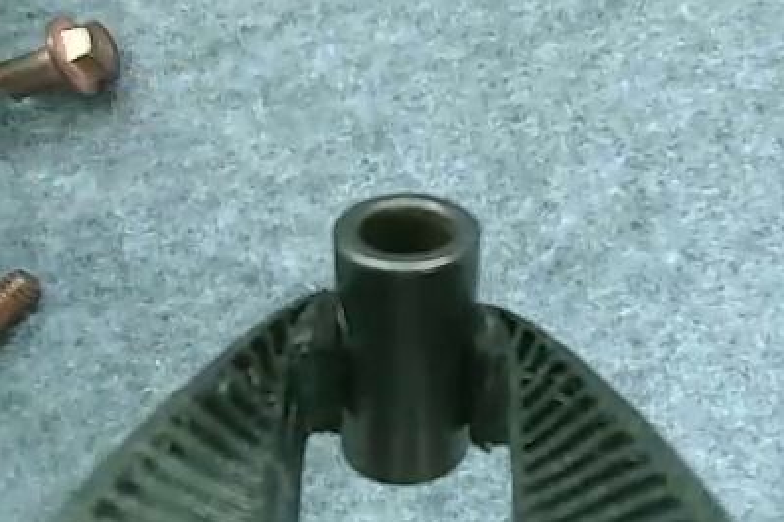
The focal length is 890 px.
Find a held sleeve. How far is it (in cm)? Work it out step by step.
Pixel: (407, 372)
Opposite edges: (404, 192), (414, 483)
Size in the image = sqrt((414 - 404)**2 + (483 - 192)**2) = 291 px
Real size ~ 3.8 cm
Depth = focal length * real size / size in the image = 890 * 3.8 / 291 = 11.6 cm
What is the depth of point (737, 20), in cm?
22.2
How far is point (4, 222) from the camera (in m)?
0.222
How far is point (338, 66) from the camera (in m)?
0.224
